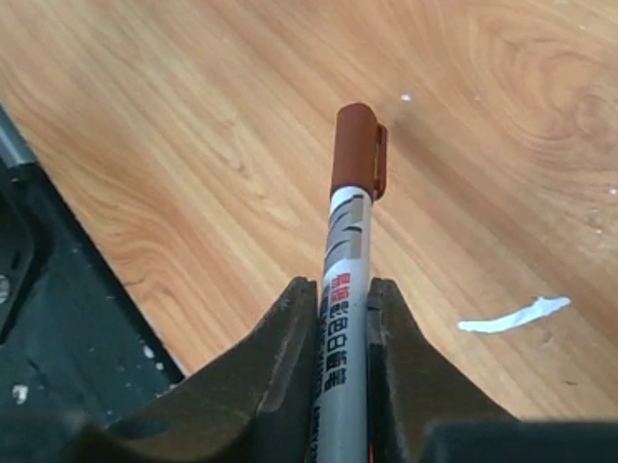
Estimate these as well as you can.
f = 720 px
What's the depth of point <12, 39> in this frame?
38.6 centimetres
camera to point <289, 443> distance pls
9.2 centimetres
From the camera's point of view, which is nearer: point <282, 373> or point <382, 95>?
point <282, 373>
